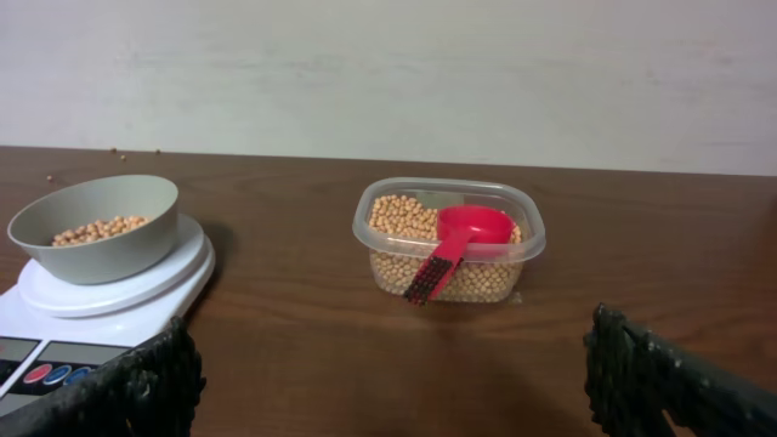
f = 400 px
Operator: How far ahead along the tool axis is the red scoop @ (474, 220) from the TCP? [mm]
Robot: The red scoop @ (474, 220): 255 millimeters.
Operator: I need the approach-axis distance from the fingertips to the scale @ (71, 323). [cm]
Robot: 16.0 centimeters.
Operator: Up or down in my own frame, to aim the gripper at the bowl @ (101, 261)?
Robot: Move down.
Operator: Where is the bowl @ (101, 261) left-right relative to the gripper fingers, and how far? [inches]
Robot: Roughly 8.3 inches left for the bowl @ (101, 261).
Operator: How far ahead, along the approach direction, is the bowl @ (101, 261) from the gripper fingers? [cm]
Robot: About 17.4 centimeters along the axis.
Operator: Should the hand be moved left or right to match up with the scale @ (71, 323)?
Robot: Pretty sure it's left.
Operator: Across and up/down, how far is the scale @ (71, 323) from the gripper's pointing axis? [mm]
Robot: Move 237 millimeters left and 124 millimeters down.
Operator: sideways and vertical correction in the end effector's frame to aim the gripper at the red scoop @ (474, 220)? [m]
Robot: Shift 0.080 meters right and 0.082 meters down.
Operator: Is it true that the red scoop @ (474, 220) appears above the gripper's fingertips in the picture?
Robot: Yes.
